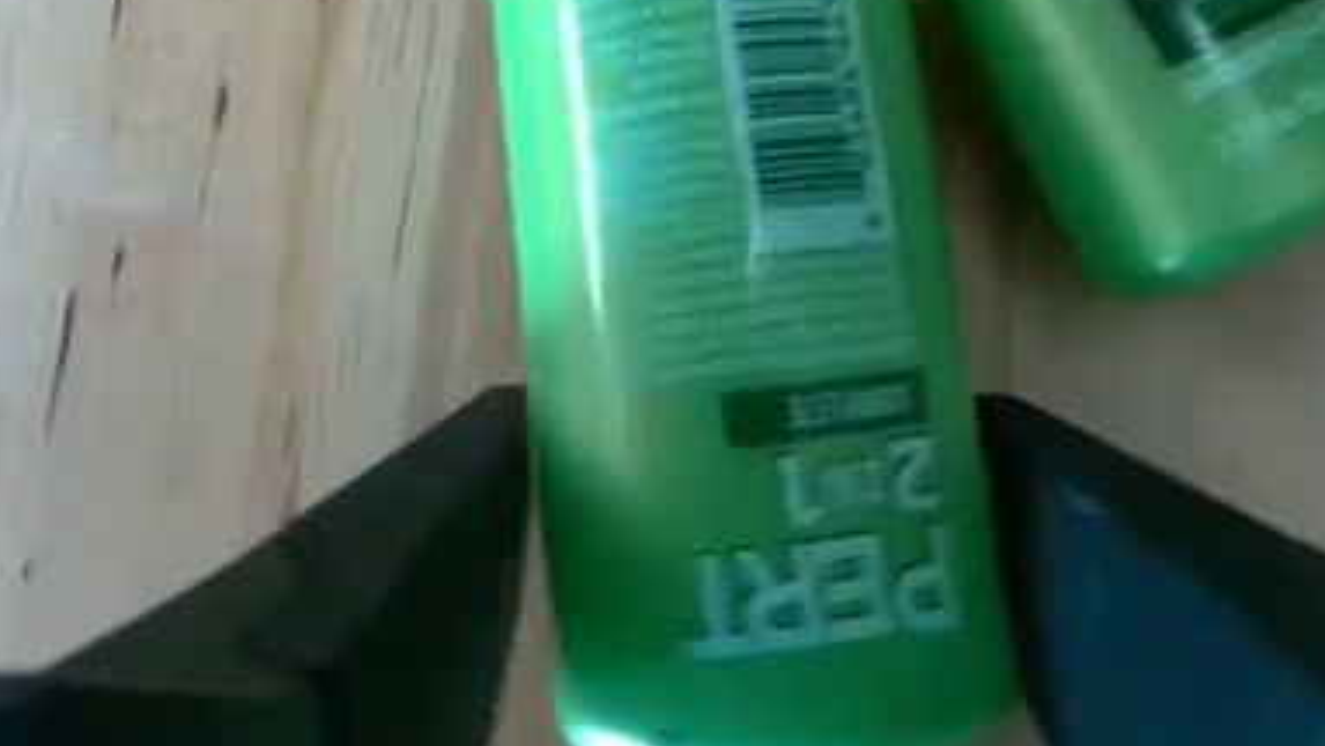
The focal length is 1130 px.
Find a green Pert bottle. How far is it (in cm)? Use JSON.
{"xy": [789, 674], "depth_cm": 8.0}
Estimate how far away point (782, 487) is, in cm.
8.3
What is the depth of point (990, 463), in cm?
9.2
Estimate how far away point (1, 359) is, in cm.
11.5
